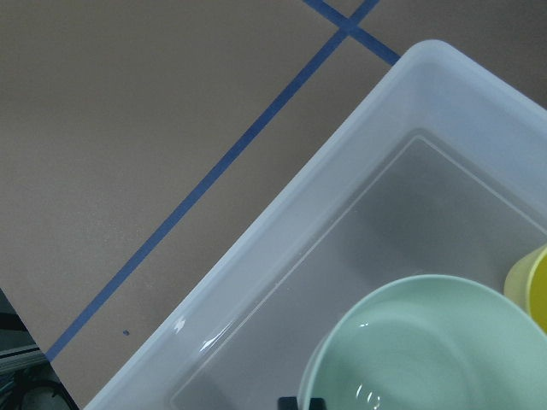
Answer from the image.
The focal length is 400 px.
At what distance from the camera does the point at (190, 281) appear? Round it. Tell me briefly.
That's 33 cm.

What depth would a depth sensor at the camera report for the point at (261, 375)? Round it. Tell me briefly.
Looks like 31 cm.

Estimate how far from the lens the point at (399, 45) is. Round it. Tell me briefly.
Around 31 cm.

